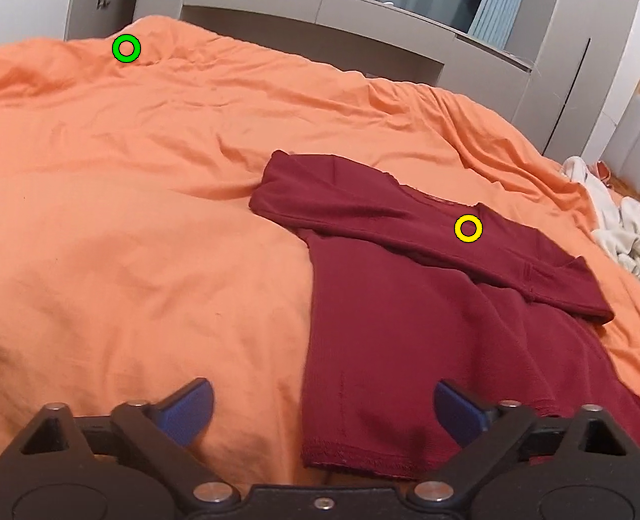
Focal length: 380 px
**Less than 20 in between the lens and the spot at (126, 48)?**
No

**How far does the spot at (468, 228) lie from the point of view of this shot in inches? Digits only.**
20.3

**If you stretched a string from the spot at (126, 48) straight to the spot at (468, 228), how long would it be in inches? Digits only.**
40.6

